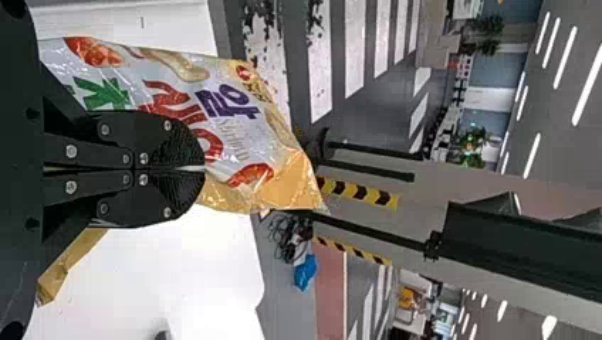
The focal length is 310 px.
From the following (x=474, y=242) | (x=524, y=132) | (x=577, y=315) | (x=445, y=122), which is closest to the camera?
(x=474, y=242)

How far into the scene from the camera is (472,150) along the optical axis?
9633mm

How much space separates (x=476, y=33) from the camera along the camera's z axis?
1195.3 centimetres

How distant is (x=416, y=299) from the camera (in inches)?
360.03

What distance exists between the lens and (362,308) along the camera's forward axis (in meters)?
5.668

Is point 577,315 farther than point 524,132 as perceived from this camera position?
No

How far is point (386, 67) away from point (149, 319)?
4.303 m

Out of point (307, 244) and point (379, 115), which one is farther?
point (379, 115)

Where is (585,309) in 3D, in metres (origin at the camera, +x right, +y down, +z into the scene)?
(1.868, 0.929, 2.012)

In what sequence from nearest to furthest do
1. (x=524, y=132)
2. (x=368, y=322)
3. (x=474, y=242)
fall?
1. (x=474, y=242)
2. (x=368, y=322)
3. (x=524, y=132)

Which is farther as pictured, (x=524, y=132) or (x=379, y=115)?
(x=524, y=132)

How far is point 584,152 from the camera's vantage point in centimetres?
434.1

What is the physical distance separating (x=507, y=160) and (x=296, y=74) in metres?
10.436

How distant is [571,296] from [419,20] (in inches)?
195.62

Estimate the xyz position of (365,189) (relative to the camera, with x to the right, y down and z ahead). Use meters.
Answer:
(0.519, 0.166, 2.484)

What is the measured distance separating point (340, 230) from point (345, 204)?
0.897ft

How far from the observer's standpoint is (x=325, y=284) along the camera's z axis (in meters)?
3.548

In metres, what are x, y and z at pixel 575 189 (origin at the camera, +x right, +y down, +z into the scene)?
(2.143, 0.161, 2.381)

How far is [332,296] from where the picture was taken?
152.97 inches

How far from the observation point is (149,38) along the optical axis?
1.529 ft

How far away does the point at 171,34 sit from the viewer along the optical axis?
49.5 cm

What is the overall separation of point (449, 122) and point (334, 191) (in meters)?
9.534

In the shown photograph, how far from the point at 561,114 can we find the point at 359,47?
5.022m
